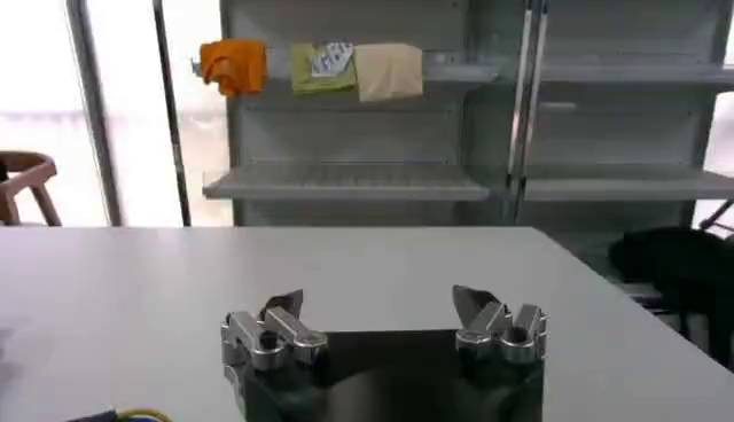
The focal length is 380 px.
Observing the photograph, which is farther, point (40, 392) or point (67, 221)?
point (67, 221)

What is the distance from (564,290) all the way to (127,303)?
51.3 cm

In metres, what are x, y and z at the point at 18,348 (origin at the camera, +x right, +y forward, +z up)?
(-0.326, 0.348, -0.120)

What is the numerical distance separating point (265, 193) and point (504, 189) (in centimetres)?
72.4

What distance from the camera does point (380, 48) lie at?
108.7cm

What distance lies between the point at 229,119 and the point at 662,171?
5.631 ft

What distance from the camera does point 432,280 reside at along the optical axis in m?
0.49

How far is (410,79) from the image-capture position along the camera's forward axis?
3.615 ft

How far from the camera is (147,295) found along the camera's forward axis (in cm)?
44.0

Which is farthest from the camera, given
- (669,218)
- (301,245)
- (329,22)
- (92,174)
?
(92,174)

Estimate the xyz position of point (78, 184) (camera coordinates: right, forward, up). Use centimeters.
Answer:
(-143.3, 183.7, 16.7)

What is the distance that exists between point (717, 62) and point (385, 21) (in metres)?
1.30

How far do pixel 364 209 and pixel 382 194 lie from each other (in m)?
0.39

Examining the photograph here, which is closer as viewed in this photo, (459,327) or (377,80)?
(459,327)

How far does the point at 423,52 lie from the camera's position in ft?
4.78

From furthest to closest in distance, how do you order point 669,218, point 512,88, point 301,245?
1. point 669,218
2. point 512,88
3. point 301,245

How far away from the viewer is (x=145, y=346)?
35.2cm

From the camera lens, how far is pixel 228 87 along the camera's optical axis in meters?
1.09

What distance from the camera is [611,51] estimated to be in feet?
4.78

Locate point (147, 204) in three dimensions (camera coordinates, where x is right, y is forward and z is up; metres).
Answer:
(-1.089, 1.832, 0.065)

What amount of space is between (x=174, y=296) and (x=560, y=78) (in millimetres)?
1093

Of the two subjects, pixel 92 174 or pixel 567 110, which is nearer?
pixel 567 110

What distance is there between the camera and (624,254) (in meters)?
1.42
